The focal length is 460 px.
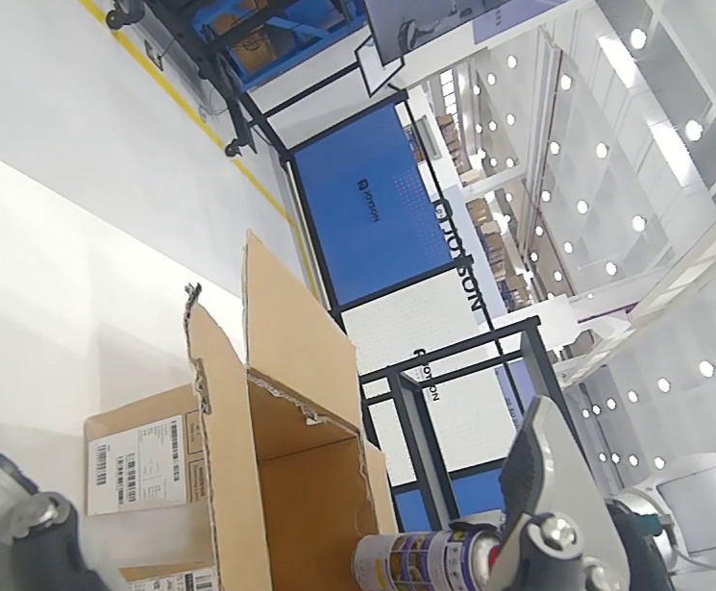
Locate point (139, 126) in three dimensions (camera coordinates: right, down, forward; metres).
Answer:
(-0.932, -0.726, 2.013)

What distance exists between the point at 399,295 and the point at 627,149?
354.5 cm

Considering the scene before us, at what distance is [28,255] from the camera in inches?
14.78

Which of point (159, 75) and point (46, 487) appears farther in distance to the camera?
point (159, 75)

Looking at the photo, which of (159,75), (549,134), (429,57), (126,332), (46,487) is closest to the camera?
(46,487)

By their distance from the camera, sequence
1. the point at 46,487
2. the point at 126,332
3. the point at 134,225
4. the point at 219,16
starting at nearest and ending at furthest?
the point at 46,487
the point at 126,332
the point at 134,225
the point at 219,16

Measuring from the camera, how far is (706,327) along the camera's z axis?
5.896m

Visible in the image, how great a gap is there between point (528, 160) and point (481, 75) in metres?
1.221

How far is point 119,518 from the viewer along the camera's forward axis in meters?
0.297

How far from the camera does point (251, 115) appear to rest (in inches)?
134.95

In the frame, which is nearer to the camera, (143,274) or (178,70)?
(143,274)

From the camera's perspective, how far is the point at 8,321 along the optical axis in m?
0.330

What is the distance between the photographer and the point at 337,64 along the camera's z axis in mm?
3548

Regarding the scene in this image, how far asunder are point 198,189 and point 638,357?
21.458 ft

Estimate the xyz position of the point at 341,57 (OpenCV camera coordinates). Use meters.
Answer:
(-0.124, -1.647, 3.522)

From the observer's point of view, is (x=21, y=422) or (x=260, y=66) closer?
(x=21, y=422)

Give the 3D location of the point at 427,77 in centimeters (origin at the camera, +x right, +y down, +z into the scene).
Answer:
(52.2, -166.2, 394.1)

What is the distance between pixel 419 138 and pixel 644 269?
3.733 m

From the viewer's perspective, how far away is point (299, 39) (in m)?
3.336

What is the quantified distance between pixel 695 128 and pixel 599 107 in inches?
37.71

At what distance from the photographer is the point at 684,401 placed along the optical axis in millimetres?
6290

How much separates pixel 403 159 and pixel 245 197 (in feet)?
4.592

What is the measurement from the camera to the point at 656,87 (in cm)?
515.8
